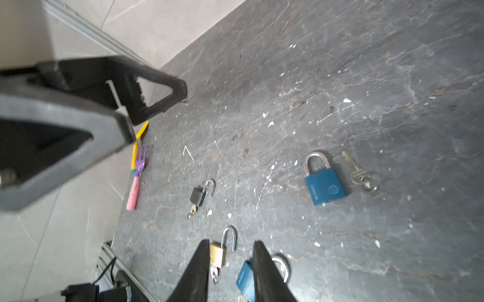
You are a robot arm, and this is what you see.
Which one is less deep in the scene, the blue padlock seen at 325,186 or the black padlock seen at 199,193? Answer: the blue padlock
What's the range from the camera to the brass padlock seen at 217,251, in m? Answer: 0.289m
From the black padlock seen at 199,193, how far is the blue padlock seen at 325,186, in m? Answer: 0.241m
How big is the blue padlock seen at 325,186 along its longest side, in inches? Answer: 2.5in
